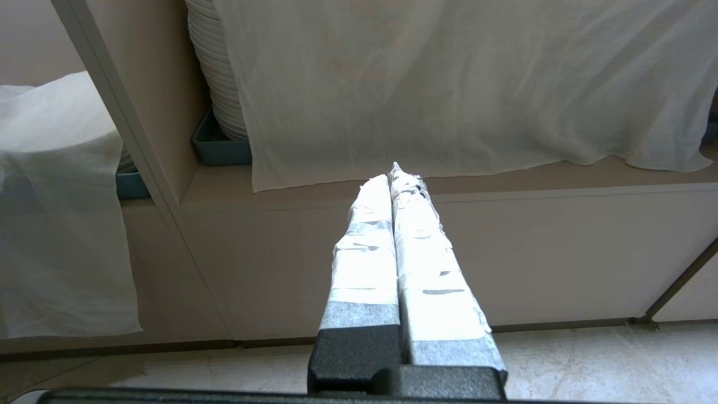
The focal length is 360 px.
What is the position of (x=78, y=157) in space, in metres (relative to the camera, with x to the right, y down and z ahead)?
(-0.352, -0.061, 0.449)

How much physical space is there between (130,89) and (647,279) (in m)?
0.851

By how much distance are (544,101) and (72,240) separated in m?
0.665

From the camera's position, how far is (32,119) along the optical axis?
0.510 meters

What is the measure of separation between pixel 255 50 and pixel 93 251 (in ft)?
1.151

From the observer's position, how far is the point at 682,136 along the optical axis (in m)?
0.503

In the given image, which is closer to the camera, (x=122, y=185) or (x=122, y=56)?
(x=122, y=56)

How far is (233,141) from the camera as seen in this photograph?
515 millimetres

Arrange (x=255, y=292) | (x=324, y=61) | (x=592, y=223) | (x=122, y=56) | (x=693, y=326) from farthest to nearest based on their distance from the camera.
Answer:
(x=693, y=326), (x=255, y=292), (x=592, y=223), (x=324, y=61), (x=122, y=56)

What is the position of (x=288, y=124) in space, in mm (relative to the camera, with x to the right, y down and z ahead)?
(-97, -110, 492)

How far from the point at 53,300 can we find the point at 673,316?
3.580ft

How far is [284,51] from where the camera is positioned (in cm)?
43.6

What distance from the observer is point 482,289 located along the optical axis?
2.058ft

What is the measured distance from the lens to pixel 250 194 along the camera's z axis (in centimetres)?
49.2

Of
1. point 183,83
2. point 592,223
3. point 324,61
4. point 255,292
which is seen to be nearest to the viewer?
point 324,61

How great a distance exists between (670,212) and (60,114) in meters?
0.909

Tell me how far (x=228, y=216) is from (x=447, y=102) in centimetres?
33.4

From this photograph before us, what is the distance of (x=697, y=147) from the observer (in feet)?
1.676

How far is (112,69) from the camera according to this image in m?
0.360

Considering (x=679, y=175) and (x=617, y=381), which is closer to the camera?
(x=679, y=175)

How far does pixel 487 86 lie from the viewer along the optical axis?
47.1 cm

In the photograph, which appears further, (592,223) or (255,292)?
(255,292)

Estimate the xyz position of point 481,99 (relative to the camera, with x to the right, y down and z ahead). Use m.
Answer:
(0.162, -0.142, 0.479)
